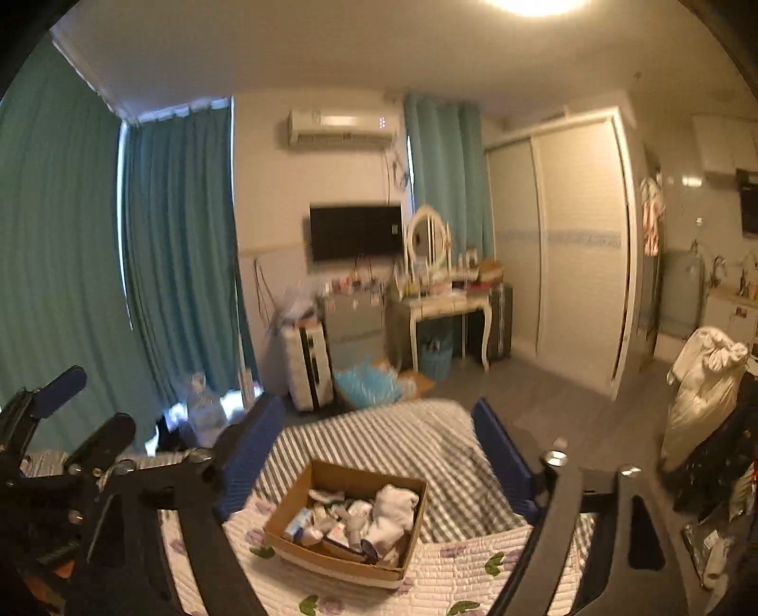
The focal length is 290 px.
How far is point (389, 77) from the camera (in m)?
1.75
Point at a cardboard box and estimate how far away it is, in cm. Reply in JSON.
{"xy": [359, 484], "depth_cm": 47.1}
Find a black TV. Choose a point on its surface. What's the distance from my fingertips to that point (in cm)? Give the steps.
Where the fingertips would meet: at (380, 399), depth ≈ 12.9 cm
Black TV: at (359, 230), depth ≈ 213.6 cm
Forward = object depth − fingertip depth = 213.6 − 12.9 = 200.7 cm
Right of the fingertips ≈ -14.6 cm
Down from the fingertips ≈ -70.3 cm
Straight-line distance = √(forward² + right² + down²) = √(200.7² + (-14.6)² + (-70.3)²) = 213.2 cm
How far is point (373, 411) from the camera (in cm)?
79.4
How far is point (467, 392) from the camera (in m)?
2.05
